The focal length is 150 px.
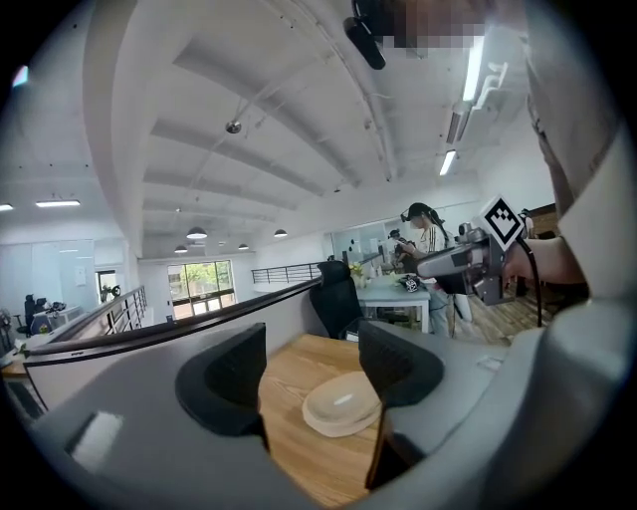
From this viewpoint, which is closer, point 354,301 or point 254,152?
point 354,301

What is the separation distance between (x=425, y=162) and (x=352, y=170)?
2.35 meters

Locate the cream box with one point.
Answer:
(342, 404)

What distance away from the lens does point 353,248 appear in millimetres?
5867

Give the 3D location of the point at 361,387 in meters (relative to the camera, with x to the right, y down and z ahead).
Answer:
(0.127, 0.372, 0.324)

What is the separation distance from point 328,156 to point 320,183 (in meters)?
1.75

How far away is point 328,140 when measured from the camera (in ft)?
9.56

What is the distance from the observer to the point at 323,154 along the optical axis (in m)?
3.22

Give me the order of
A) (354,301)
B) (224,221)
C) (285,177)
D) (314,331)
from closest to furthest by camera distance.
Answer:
(314,331), (354,301), (285,177), (224,221)

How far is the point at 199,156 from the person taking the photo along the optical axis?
8.064 feet

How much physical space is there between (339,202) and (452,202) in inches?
157.90

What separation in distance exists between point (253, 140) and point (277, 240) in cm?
502.9

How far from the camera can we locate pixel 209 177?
3329 millimetres

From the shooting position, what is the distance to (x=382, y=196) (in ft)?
16.11

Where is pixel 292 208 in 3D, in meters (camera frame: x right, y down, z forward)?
(-1.050, -1.986, 6.416)

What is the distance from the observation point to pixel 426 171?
4.05 m

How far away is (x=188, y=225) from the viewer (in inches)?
194.46

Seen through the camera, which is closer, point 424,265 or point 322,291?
point 424,265
